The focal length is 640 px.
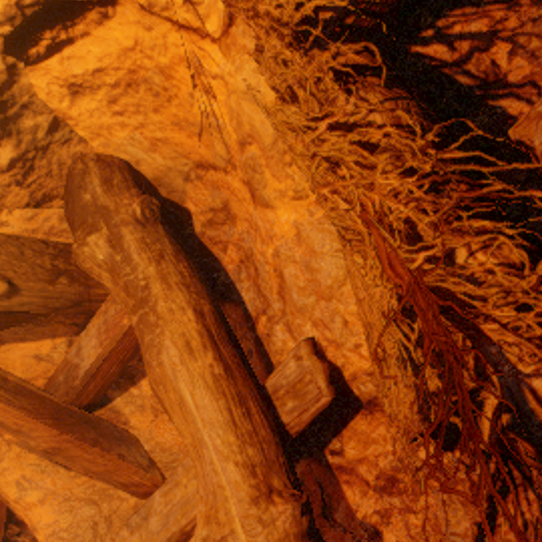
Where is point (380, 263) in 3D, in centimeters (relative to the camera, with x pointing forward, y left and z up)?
(163, -29, 2)

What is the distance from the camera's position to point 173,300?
2474 millimetres

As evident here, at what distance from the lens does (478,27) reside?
212cm

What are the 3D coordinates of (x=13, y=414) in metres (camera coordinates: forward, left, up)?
(2.82, 1.00, -0.59)

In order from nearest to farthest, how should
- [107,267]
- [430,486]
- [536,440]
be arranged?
[536,440]
[430,486]
[107,267]

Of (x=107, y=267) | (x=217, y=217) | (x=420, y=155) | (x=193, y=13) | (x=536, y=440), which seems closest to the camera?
(x=536, y=440)

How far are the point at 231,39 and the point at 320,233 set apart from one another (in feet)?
2.21

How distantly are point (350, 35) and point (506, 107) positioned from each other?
21.7 inches

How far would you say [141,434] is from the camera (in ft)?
10.00

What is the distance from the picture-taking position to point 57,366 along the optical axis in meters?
3.13

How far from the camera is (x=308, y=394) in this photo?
2217 millimetres

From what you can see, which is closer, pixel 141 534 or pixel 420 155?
pixel 420 155

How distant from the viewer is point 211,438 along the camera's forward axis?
2189mm

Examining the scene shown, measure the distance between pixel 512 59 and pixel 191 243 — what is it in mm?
1550

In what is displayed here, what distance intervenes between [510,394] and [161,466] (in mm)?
2012

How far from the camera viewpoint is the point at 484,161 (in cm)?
202

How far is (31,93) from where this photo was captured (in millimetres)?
2656

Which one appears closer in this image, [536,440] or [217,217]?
[536,440]

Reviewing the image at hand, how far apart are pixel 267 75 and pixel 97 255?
3.36 feet

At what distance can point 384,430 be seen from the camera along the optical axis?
2.18 m

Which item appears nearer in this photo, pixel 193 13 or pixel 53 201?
pixel 193 13

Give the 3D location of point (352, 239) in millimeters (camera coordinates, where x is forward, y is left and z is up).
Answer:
(1759, -232, 81)

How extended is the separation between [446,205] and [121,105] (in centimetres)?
159
